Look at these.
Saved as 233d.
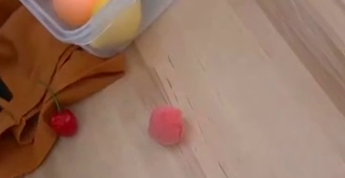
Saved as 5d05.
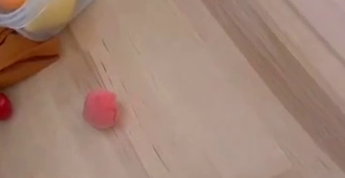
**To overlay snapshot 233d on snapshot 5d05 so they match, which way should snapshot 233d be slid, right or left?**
left

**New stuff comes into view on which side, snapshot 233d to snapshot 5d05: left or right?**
right

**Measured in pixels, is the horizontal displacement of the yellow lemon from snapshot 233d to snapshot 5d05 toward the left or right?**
left

